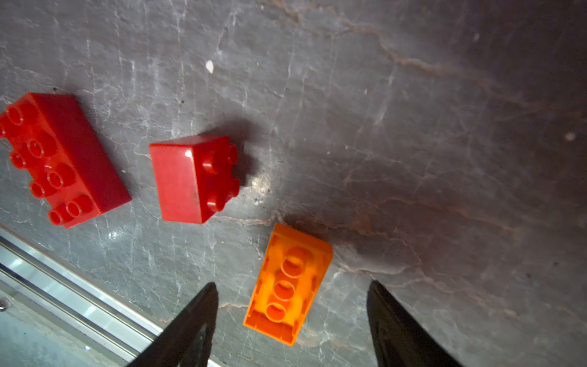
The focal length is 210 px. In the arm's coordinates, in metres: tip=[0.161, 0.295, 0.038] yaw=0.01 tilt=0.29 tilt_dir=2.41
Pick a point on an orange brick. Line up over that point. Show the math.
Orange brick: pixel (298, 256)
Going straight down, the gripper lands at: (293, 272)
Offset right in the image: about 0.003 m
Offset up in the image: about 0.009 m
Image right, in the arm's axes = (cos(yaw), sin(yaw)) = (cos(0.01), sin(0.01)) = (1.000, 0.010)
Image up, in the arm's axes = (-sin(yaw), cos(yaw)) = (-0.010, 1.000)
Move = offset right * image right + offset up * image up = 0.003 * (1.000, 0.010) + 0.009 * (-0.010, 1.000) = (0.003, 0.009) m
New position = tip + move = (0.161, 0.295) + (0.003, 0.009) = (0.164, 0.304) m
Length of the move = sqrt(0.003^2 + 0.009^2) = 0.009 m
Lined up to begin with (within 0.02 m)? 0.009 < 0.02, so yes
